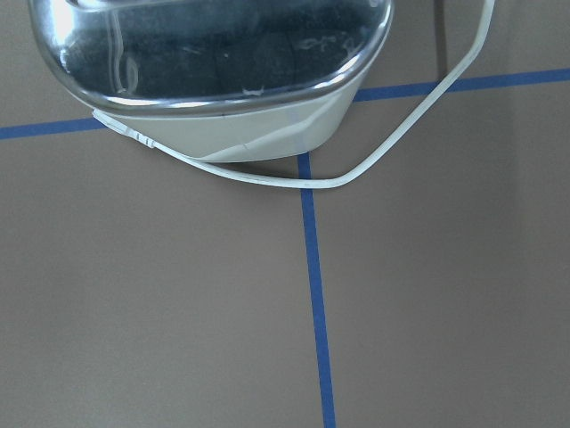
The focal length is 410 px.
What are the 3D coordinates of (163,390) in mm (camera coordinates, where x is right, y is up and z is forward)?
(-103, -148, 350)

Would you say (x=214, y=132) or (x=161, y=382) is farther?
(x=161, y=382)

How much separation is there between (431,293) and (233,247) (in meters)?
0.170

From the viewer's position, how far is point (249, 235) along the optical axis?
0.348 m

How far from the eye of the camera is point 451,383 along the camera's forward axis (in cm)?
34.4

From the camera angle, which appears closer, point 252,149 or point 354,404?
point 252,149

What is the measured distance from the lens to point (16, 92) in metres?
0.353

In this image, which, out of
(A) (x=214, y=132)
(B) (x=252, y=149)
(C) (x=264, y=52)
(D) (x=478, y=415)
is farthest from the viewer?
(D) (x=478, y=415)

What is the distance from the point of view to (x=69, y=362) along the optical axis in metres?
0.352

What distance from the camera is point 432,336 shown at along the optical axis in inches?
13.57

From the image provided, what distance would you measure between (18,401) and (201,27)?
1.182 feet

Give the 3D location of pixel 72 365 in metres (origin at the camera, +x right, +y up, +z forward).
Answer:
(-0.181, -0.127, 0.352)

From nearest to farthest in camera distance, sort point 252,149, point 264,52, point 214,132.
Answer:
1. point 264,52
2. point 214,132
3. point 252,149

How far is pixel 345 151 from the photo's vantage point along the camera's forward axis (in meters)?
0.345

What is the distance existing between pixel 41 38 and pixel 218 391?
0.948 feet

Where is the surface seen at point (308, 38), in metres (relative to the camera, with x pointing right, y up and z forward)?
(0.009, 0.070, 0.163)

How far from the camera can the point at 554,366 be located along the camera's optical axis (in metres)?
0.342

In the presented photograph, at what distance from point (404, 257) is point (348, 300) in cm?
5.9

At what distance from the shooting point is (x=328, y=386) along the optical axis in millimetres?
347

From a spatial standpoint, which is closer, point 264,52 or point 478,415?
point 264,52

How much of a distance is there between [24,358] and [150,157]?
0.671 ft

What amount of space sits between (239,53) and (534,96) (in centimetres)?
28.8

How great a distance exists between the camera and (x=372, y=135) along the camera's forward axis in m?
0.344
